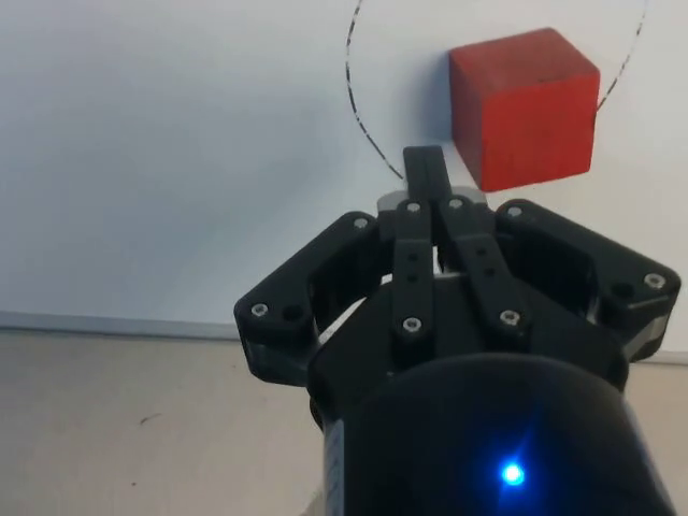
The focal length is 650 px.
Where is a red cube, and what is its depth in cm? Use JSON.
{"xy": [524, 88], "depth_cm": 26.8}
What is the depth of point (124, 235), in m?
0.35
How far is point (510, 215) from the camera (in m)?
0.19
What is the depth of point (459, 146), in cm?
32.3
